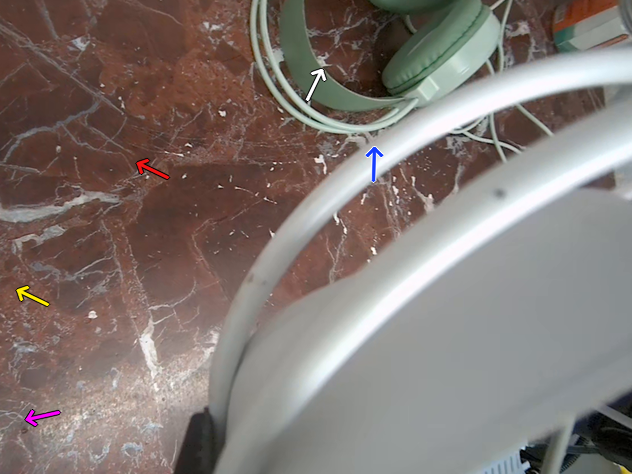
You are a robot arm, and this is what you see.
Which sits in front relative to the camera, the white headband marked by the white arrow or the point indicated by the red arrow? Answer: The point indicated by the red arrow.
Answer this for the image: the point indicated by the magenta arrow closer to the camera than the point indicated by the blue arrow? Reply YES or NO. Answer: NO.
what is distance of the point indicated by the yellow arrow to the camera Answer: 23.2 cm.
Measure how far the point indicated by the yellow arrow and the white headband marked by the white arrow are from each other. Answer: 28.7 cm.
